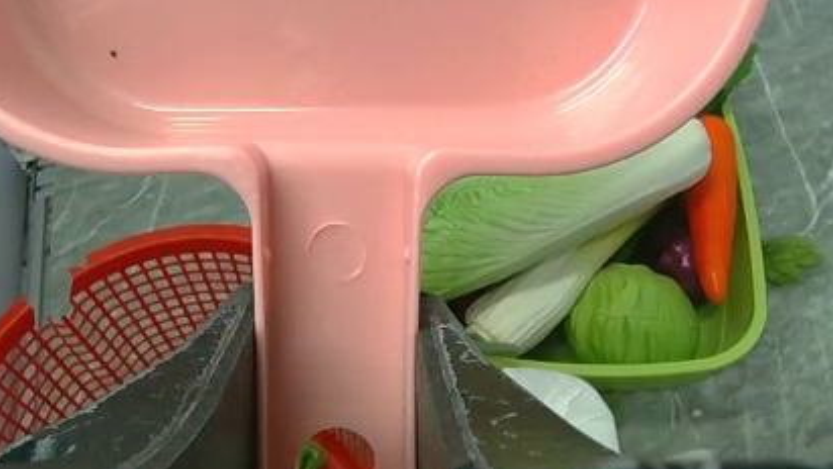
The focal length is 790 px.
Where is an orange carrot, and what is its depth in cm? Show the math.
Pixel: (712, 199)
Endpoints: (686, 209), (736, 209)
Size in pixels = 736 - 686 = 50 px
Real size ~ 3.6 cm
Distance = focal length * real size / size in pixels = 790 * 3.6 / 50 = 56.9 cm
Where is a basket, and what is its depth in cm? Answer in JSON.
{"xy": [146, 290], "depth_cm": 51.0}
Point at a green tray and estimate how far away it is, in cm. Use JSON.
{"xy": [734, 324], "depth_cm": 58.4}
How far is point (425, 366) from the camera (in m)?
0.103
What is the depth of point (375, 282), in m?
0.126
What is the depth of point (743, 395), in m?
0.606
